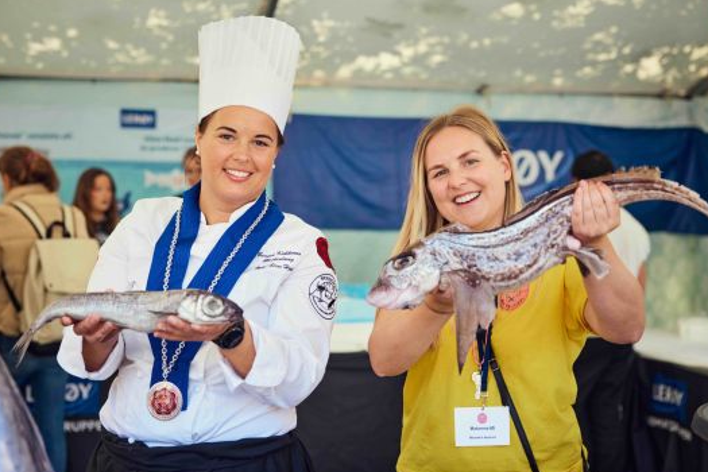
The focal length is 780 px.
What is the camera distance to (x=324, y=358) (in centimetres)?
193

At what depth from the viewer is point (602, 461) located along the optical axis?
4.30m

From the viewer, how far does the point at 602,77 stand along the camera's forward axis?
628 centimetres

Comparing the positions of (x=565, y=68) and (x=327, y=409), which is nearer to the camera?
(x=327, y=409)

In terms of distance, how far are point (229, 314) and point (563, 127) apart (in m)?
5.49

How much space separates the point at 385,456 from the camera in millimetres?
4095

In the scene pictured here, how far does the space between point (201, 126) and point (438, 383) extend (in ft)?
3.00

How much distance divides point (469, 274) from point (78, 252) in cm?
320

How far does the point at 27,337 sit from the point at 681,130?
6.13m

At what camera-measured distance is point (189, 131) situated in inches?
240

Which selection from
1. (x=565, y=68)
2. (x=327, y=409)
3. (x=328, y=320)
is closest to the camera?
(x=328, y=320)

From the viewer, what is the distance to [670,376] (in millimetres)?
4185

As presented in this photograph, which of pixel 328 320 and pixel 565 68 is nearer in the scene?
pixel 328 320

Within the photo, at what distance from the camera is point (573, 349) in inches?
76.8

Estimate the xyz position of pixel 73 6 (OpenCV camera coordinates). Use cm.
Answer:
(-183, -150, 506)

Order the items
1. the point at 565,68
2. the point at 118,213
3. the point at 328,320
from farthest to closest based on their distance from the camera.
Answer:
the point at 565,68 → the point at 118,213 → the point at 328,320

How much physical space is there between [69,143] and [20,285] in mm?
2077

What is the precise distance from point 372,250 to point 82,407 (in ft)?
8.83

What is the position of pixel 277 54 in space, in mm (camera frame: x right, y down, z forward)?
(-213, -502, 2150)

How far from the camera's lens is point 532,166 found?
6.49 meters

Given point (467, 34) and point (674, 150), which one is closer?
point (467, 34)

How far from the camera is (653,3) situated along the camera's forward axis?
206 inches

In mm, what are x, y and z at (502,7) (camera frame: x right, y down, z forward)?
(1003, -1546, 5267)
